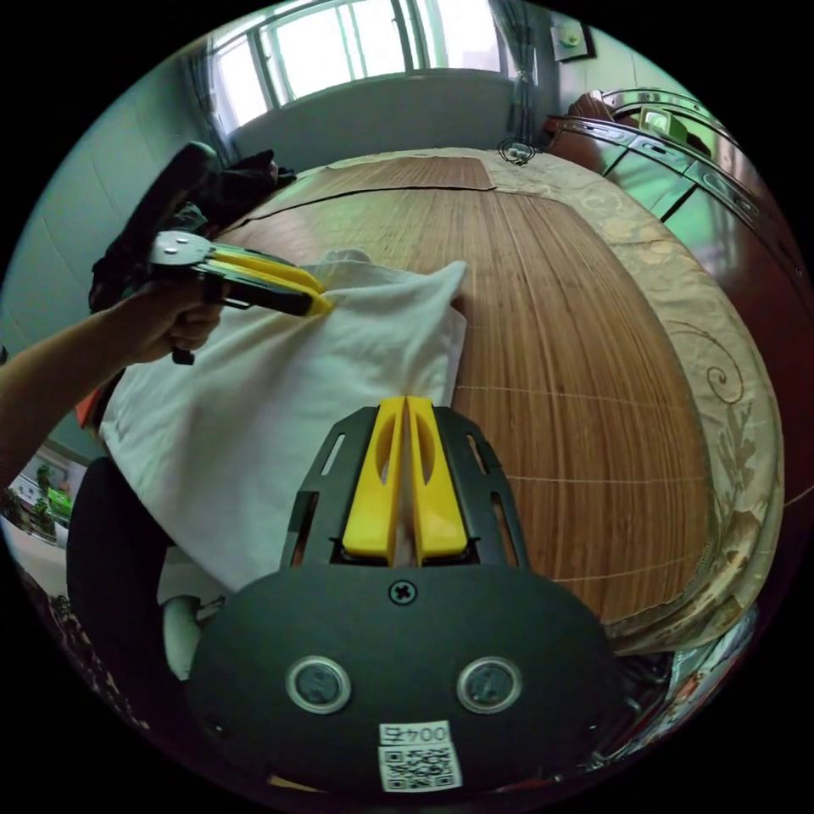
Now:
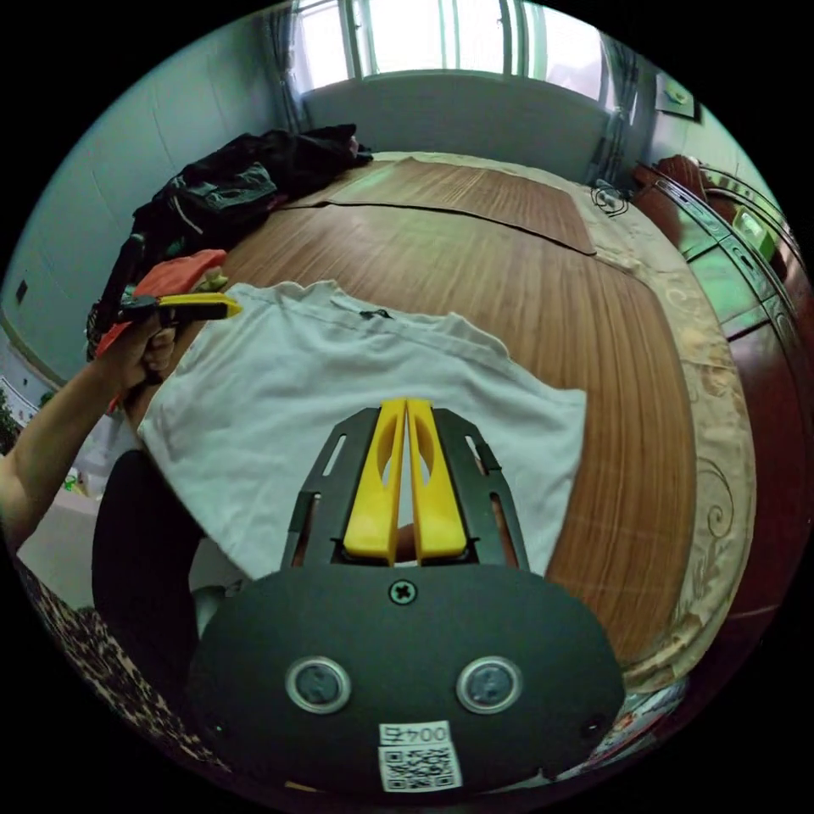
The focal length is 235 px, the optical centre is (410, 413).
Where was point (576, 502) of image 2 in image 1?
[477, 368]
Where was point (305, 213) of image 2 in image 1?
[233, 233]
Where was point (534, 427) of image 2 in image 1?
[400, 304]
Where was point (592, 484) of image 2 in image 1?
[498, 347]
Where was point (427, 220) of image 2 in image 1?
[328, 206]
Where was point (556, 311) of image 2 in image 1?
[440, 228]
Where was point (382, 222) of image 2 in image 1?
[290, 219]
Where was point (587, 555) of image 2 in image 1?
[519, 434]
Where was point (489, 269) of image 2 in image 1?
[375, 219]
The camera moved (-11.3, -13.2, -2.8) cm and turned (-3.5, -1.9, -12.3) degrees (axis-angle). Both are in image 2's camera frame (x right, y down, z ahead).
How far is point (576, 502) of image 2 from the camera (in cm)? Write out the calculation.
In image 1: (477, 368)
Lens distortion: too large to triangulate
Depth by eye ~ 21.0 cm
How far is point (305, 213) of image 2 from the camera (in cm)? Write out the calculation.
In image 1: (233, 233)
Lens distortion: too large to triangulate
Depth by eye ~ 50.1 cm
